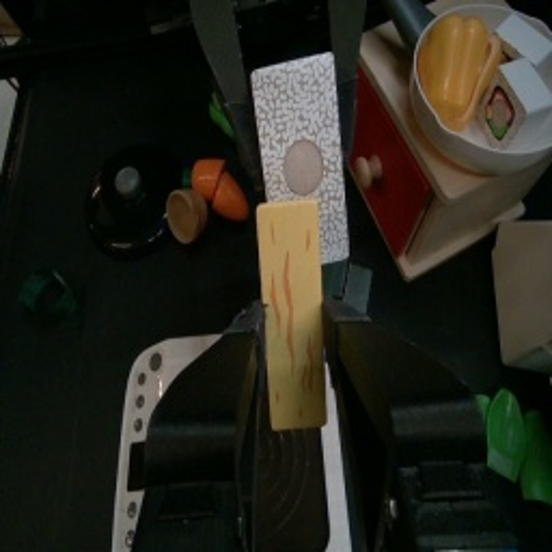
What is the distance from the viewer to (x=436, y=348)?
0.352 metres

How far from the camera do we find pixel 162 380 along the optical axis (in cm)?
34.3

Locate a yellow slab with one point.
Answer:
(294,313)
